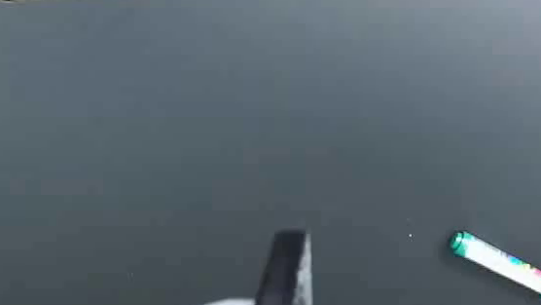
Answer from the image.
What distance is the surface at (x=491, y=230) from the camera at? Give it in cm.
57.8
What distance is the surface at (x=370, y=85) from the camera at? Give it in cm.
56.7
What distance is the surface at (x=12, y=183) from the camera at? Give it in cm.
62.3
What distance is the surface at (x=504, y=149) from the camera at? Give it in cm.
56.3
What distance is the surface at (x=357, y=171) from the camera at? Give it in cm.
58.3
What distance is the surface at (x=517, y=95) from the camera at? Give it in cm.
55.3
